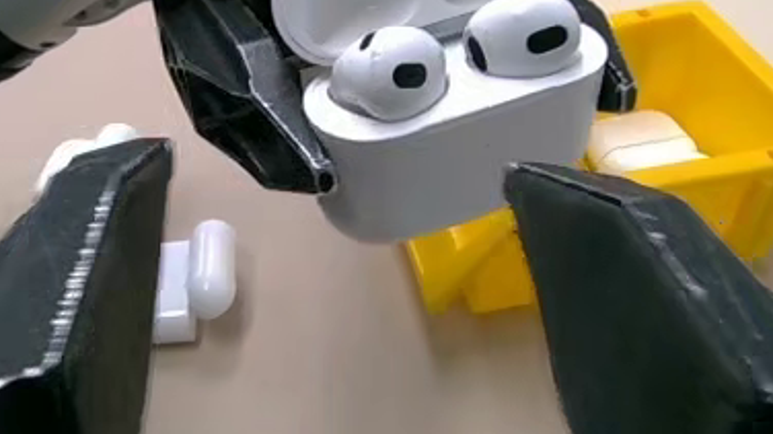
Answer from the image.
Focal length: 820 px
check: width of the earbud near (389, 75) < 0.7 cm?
Nope
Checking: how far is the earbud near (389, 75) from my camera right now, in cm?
12.3 cm
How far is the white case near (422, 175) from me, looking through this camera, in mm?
133 mm
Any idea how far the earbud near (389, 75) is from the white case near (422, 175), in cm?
1.9 cm
